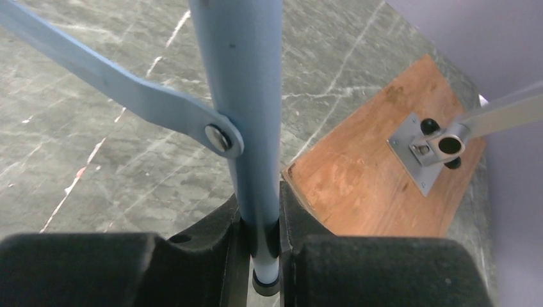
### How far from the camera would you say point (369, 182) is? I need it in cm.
35.1 centimeters.

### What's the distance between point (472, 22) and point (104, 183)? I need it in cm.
67.1 centimeters.

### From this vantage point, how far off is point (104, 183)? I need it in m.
0.218 meters.

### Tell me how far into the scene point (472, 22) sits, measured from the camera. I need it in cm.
53.7 centimeters.

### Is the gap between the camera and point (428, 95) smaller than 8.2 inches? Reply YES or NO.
NO.

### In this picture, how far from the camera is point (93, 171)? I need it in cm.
21.7 centimeters.

